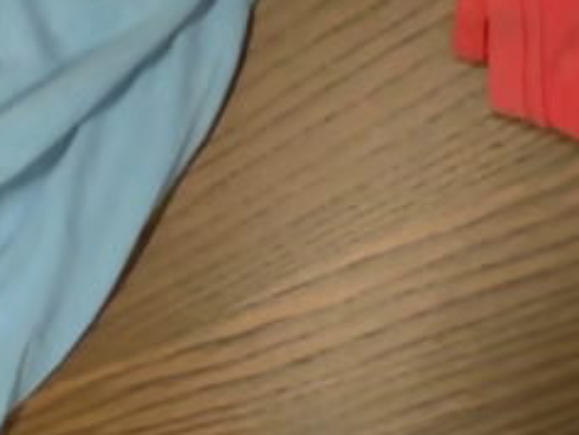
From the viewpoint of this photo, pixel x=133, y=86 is 346 mm away.
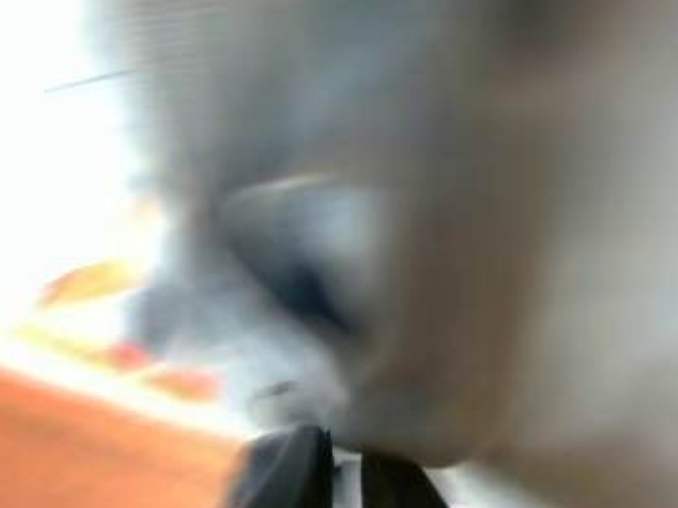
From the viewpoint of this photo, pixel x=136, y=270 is 125 mm away.
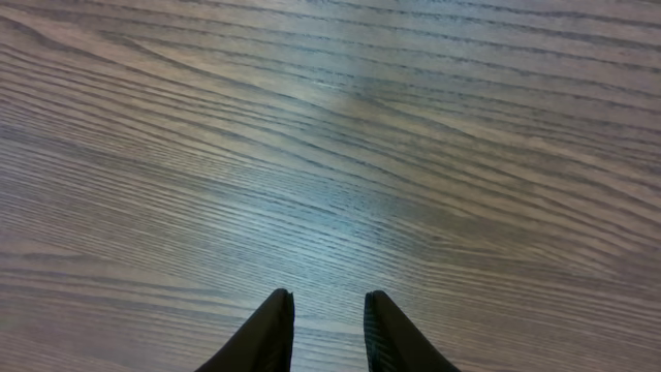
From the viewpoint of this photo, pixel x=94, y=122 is 206 mm away.
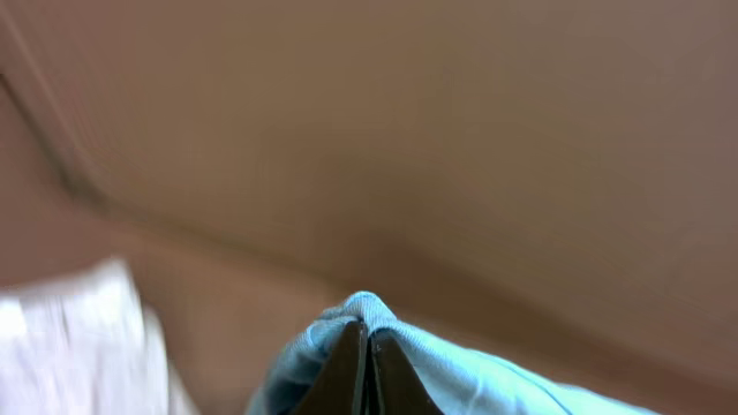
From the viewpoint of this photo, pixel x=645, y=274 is 383 mm away.
